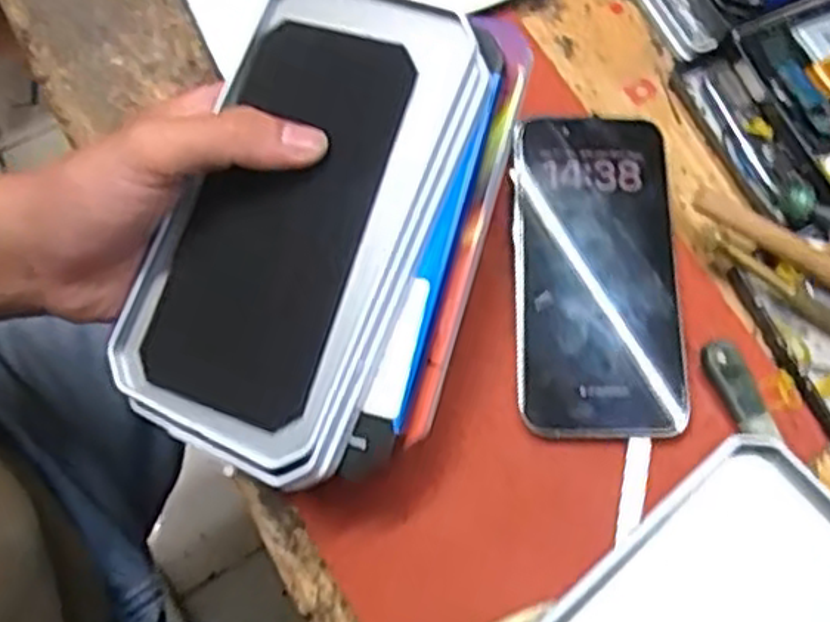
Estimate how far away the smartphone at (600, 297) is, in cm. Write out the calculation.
Opposite edges: (588, 115), (600, 440)
True size parallel to the image plane ≈ 14.6 cm
Size in the image = √((600 − 588)² + (440 − 115)²) = 325 px
Focal length ≈ 920 px
Distance = focal length × true size ÷ size in the image = 920 × 14.6 ÷ 325 = 41.3 cm
